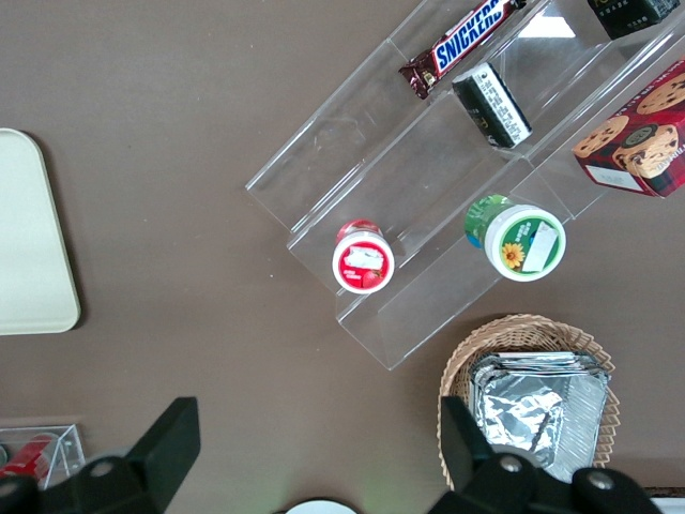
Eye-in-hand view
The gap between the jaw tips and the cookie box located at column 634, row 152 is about 28 cm.
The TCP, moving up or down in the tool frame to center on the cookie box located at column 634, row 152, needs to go 11 cm up.
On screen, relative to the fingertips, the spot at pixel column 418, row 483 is lower.
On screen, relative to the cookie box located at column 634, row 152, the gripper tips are lower.
